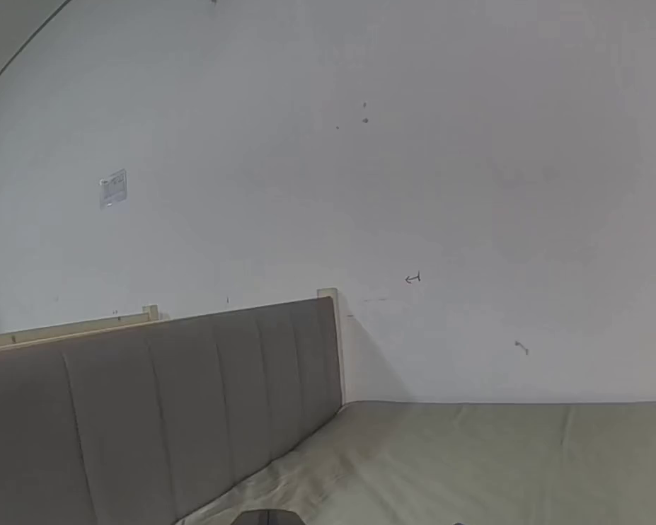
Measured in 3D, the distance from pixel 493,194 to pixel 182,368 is 101.1 centimeters.
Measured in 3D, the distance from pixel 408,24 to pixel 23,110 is 267.6 centimeters.
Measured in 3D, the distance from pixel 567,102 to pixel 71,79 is 255.9 centimeters.
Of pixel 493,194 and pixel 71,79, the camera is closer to pixel 493,194.
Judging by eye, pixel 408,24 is 126.7 centimeters from the camera.
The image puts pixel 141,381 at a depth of 54.9 centimeters.
